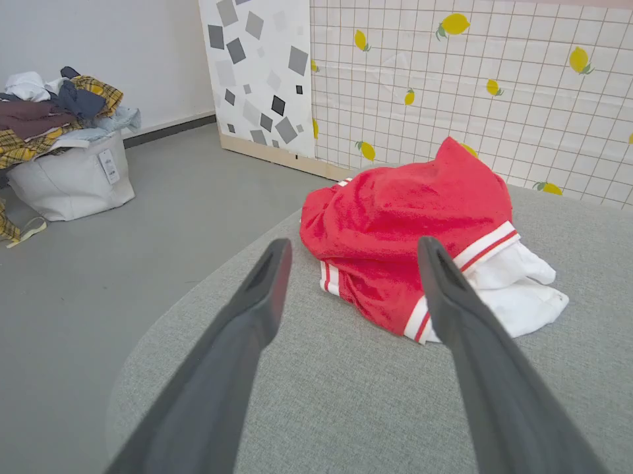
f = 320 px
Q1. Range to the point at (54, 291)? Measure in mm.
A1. I'd say 902 millimetres.

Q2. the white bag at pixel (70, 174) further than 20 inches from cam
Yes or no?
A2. Yes.

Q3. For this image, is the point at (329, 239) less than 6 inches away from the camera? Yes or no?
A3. No.

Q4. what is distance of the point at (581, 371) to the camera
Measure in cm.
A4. Estimated at 21.6 centimetres.

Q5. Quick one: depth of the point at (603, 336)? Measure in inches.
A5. That's 9.3 inches.

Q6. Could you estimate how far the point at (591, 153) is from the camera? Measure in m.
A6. That's 0.779 metres.

